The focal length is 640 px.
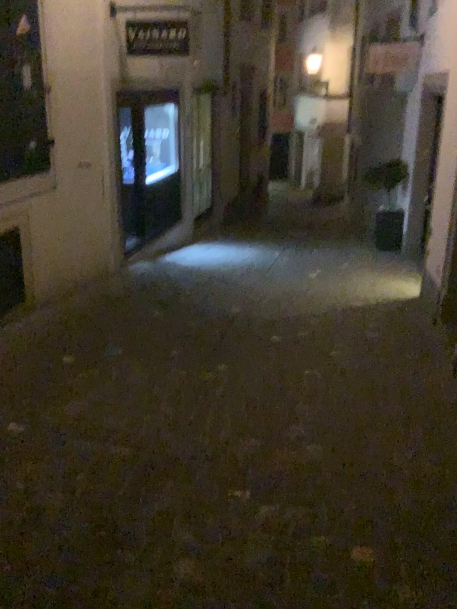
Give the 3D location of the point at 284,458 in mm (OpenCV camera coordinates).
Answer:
(266, 727, 3037)

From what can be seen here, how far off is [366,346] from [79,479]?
7.61ft

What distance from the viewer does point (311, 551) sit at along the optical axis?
7.62ft

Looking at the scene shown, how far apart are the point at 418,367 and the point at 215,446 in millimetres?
1663

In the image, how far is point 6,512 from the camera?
8.25 ft

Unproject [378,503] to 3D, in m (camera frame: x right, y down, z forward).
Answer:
(0.62, 0.82, 2.66)

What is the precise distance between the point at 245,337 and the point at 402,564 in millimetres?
2362

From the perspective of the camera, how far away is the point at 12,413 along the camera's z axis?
11.1ft

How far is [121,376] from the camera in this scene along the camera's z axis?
3922 millimetres

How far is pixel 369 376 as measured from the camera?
159 inches

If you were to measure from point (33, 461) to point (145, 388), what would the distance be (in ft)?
3.29

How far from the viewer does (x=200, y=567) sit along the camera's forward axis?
2253 mm

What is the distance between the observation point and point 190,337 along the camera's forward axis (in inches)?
174

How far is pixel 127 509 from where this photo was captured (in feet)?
8.57

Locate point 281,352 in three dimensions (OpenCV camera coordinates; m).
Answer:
(0.36, 0.32, 4.29)

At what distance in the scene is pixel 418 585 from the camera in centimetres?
217

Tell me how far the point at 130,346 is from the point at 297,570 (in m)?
2.21
